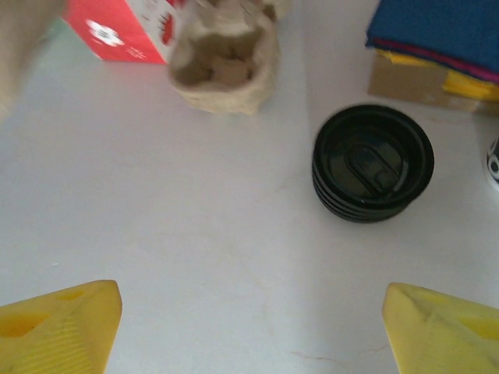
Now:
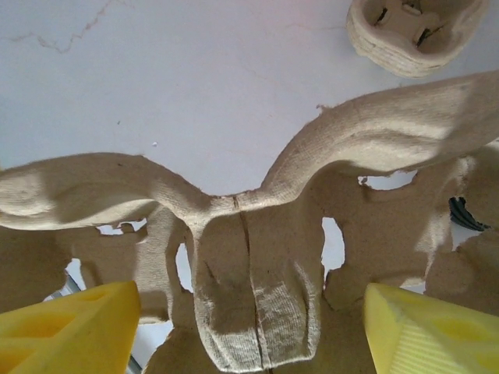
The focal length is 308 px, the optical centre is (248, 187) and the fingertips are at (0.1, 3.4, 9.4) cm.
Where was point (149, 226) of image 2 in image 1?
out of view
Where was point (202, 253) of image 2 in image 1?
out of view
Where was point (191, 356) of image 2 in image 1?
out of view
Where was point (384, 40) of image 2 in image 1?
[198, 92]
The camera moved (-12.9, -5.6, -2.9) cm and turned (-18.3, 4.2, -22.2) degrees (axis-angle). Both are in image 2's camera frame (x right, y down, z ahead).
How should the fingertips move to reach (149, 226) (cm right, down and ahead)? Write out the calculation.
Same point in image 1: out of view, so can't triangulate
Depth by eye: about 12.1 cm
Right of the camera = (x - centre x) * depth / focal length = (149 - 248) * 12.1 / 308 = -3.9 cm
Down from the camera = (y - centre y) * depth / focal length = (226 - 187) * 12.1 / 308 = 1.5 cm
From the fingertips = (right, down, depth) - fingertips = (-3.9, 1.5, 12.1) - (0.1, 3.4, 9.4) = (-4.0, -1.9, 2.7) cm
Between the fingers? no
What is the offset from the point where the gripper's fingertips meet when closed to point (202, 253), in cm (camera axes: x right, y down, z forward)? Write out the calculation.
Same point in image 1: out of view, so can't triangulate
Depth by eye: about 9.1 cm
Right of the camera = (x - centre x) * depth / focal length = (202 - 248) * 9.1 / 308 = -1.4 cm
Down from the camera = (y - centre y) * depth / focal length = (253 - 187) * 9.1 / 308 = 2.0 cm
From the fingertips = (right, down, depth) - fingertips = (-1.4, 2.0, 9.1) - (0.1, 3.4, 9.4) = (-1.5, -1.4, -0.3) cm
Between the fingers? maybe
